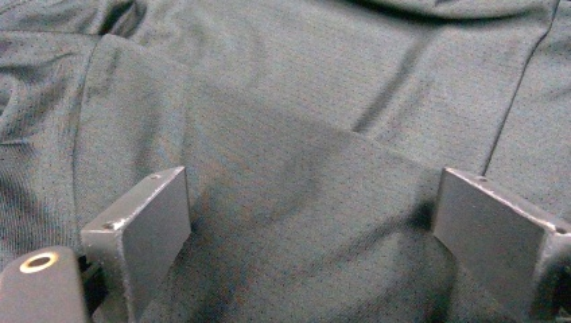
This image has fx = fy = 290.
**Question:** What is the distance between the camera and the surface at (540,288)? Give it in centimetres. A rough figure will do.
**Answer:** About 6 centimetres from the camera.

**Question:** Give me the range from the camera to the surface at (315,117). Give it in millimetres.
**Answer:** Depth: 121 millimetres.

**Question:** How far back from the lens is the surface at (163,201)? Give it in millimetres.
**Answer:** Depth: 77 millimetres.

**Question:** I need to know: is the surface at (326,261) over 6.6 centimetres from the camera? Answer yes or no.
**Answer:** Yes.

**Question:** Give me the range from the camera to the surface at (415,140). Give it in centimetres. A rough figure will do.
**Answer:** 10 centimetres from the camera.

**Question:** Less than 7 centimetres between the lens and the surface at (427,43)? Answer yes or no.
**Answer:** No.

